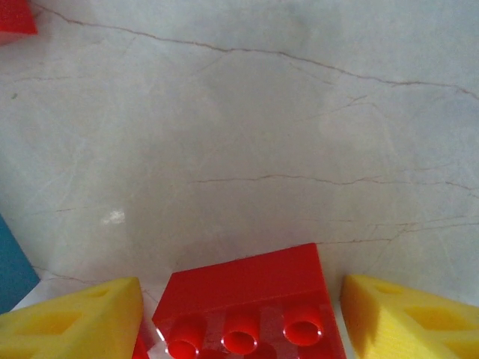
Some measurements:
which way does the red lego @ 260,307 need to move to get to the red plastic studded brick @ 17,24? left or right? -> left
In the image, to move the red lego @ 260,307 to the red plastic studded brick @ 17,24, is the direction down or up? -> up
